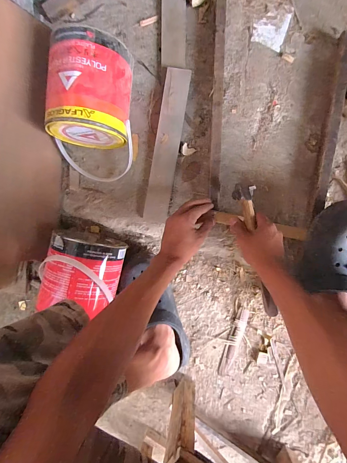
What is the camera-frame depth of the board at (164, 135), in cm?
55.3
